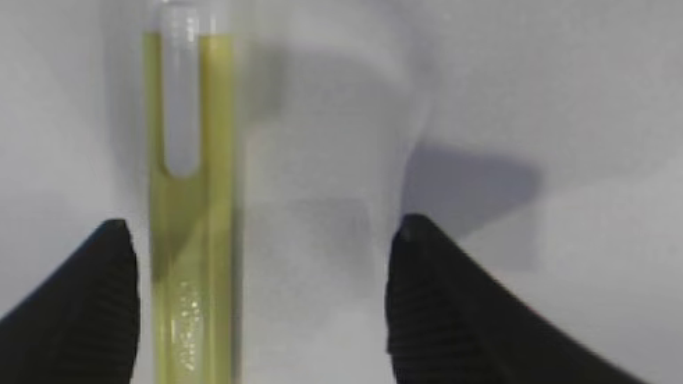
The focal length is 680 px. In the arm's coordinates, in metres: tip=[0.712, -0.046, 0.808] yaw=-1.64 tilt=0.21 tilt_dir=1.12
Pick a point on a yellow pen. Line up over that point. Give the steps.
Yellow pen: at (189, 245)
Going straight down, the gripper lands at: (267, 207)
Offset right in the picture: about -0.015 m
Offset up in the picture: about -0.007 m
Picture right, in the arm's axes = (cos(yaw), sin(yaw)) = (cos(-1.64), sin(-1.64)) = (-0.069, -0.998)
Picture up, in the arm's axes = (-sin(yaw), cos(yaw)) = (0.998, -0.069)
Move = offset right * picture right + offset up * picture up = -0.015 * (-0.069, -0.998) + (-0.007) * (0.998, -0.069) = (-0.006, 0.015) m
Target = tip + move = (0.712, -0.046) + (-0.006, 0.015) = (0.706, -0.031) m
Length of the move = sqrt((-0.006)^2 + 0.015^2) = 0.016 m
Lined up already (within 0.02 m)? 0.016 < 0.02, so yes
